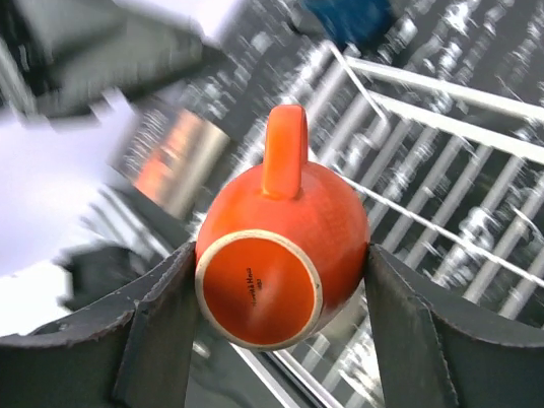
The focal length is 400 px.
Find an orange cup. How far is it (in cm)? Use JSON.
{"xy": [281, 246], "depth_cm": 10.9}
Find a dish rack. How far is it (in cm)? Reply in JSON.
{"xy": [478, 232], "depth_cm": 35.2}
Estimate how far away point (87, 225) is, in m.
0.715
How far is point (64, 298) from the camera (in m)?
0.388
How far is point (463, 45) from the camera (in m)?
0.425
